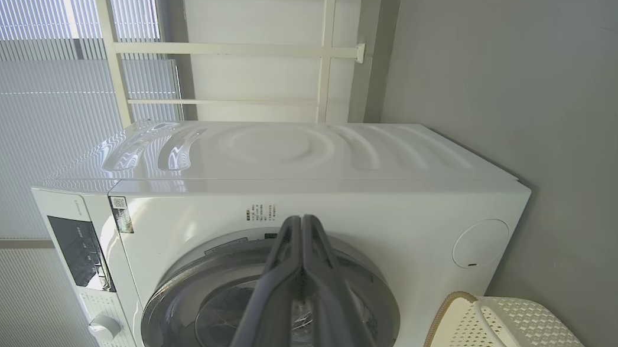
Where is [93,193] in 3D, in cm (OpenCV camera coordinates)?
(-28.4, 2.6, 36.2)

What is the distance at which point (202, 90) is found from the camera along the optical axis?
1.002 metres

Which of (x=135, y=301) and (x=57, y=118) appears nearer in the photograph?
(x=135, y=301)

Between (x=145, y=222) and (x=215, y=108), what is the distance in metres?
0.723

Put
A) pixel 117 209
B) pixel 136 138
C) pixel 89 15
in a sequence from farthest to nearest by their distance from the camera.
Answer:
pixel 89 15 > pixel 136 138 > pixel 117 209

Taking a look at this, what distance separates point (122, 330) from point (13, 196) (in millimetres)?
1048

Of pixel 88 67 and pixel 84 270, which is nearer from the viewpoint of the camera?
pixel 84 270

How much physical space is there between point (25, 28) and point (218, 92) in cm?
63.6

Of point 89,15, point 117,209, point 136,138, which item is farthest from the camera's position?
point 89,15

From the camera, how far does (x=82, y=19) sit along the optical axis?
84.9cm

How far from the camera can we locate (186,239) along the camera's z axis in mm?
393

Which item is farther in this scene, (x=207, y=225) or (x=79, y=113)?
(x=79, y=113)

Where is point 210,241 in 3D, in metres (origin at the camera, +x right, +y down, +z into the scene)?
(-0.137, 0.095, 0.395)

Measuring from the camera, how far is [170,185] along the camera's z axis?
1.277ft

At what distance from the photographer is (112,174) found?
40.5 centimetres

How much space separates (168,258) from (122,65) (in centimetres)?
73.9

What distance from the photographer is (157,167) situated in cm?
43.1

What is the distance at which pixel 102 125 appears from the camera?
96.1 cm

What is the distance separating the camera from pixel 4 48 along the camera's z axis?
85.5cm

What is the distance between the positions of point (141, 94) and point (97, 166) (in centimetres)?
63.4

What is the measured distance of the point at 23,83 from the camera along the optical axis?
0.889m

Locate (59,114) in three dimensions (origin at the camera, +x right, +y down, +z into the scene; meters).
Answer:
(-0.860, -0.204, 0.930)

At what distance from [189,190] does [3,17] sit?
107.0 centimetres
